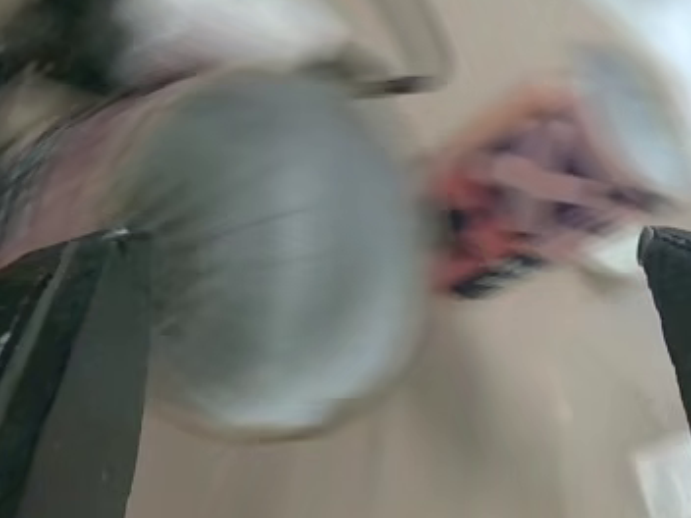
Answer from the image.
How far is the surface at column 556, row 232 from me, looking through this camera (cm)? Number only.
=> 28.9
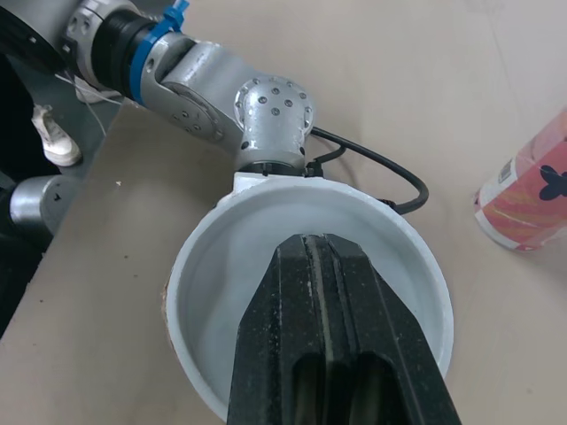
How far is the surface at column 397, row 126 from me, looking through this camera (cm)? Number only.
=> 31.6
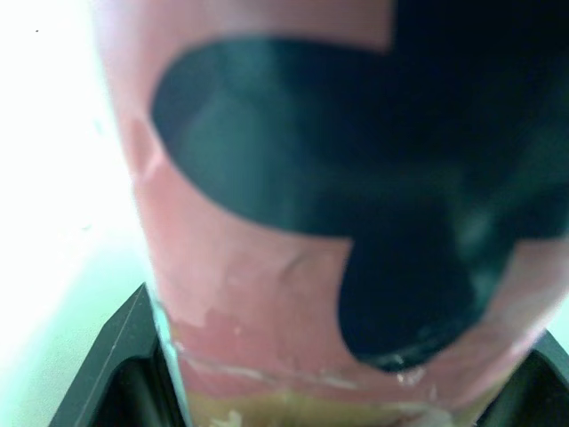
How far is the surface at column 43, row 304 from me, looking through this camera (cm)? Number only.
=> 11.0
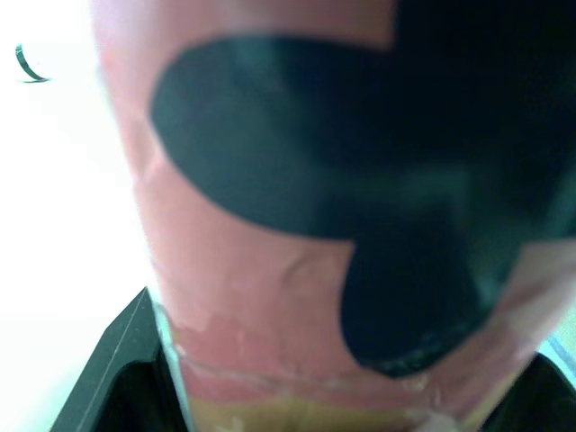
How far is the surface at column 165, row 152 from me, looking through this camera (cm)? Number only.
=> 7.1
